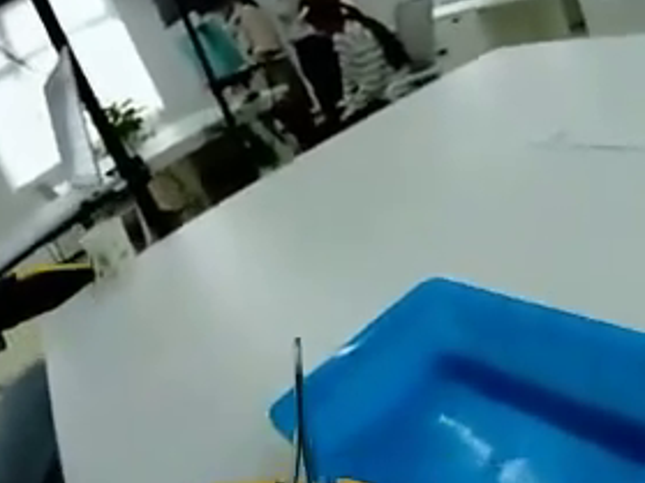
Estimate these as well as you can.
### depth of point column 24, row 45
344.0 centimetres.

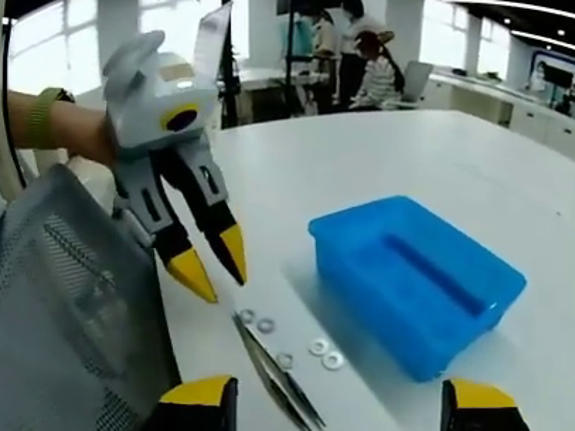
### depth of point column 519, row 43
424.5 centimetres.

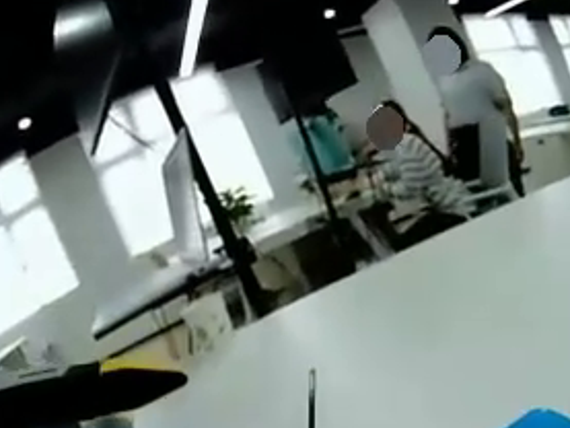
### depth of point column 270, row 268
292.9 centimetres.

